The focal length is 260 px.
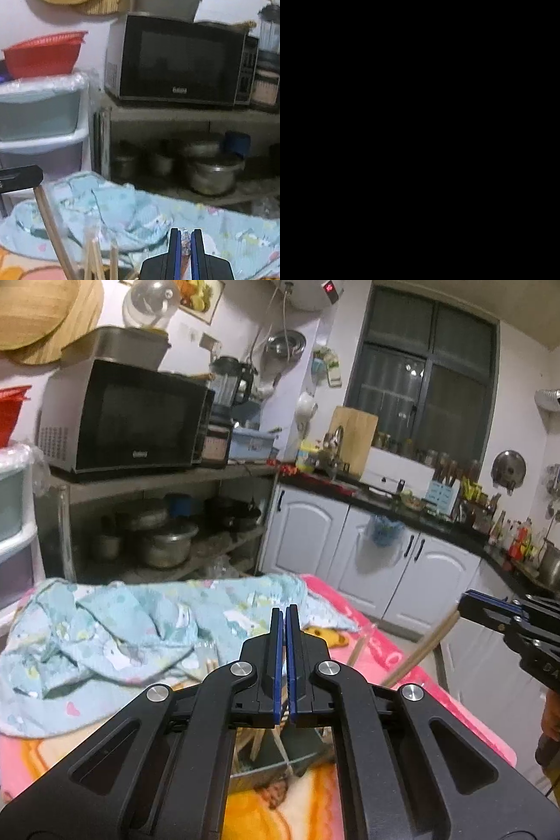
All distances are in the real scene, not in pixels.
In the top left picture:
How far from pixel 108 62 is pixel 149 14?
30.2 cm

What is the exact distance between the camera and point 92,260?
26.5cm

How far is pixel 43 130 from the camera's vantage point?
76.2 cm

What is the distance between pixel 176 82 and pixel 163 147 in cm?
40.3

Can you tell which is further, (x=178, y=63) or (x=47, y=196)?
(x=178, y=63)

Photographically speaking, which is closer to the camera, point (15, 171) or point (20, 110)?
point (15, 171)

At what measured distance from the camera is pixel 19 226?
530mm

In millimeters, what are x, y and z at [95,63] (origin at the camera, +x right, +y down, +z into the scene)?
(-194, -325, 1050)

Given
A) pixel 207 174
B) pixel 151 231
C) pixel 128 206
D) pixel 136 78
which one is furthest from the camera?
pixel 207 174

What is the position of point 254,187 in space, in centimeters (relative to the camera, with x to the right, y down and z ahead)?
(50.8, 20.8, 105.3)

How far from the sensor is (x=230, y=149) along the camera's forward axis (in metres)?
1.091

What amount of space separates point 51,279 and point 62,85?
50.2 centimetres

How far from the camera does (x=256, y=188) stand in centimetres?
104.7

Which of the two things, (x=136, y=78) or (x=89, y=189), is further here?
(x=136, y=78)

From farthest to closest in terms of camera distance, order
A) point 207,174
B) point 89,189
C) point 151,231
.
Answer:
point 207,174, point 89,189, point 151,231

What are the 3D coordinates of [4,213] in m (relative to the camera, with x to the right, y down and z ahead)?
(-0.535, 0.258, 0.862)

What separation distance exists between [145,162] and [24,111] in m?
0.583

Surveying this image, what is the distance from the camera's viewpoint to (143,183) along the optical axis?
105.3 cm

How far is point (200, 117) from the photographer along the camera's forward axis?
0.812 metres

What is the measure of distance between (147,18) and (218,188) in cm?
67.1

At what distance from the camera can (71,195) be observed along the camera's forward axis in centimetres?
66.4

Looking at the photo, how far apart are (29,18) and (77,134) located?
0.570m

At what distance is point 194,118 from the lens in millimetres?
807
